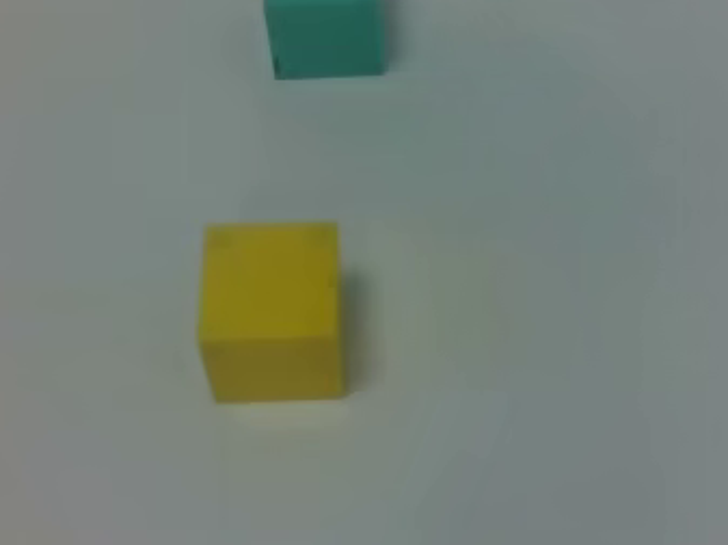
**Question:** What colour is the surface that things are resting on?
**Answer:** The surface is a pale grey.

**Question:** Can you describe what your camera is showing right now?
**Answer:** I see two blocks on a plain, pale grey surface. A yellow cube sits left of the centre, and a teal block is partly cut off at the top edge. The picture is a little blurry, and the right side of the surface is empty.

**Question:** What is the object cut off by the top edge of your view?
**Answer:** A teal block

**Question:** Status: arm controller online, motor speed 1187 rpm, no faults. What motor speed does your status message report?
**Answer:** 1187 rpm

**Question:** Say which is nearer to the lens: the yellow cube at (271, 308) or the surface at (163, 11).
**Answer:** the yellow cube at (271, 308)

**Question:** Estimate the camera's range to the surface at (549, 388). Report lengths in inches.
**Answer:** 15 inches

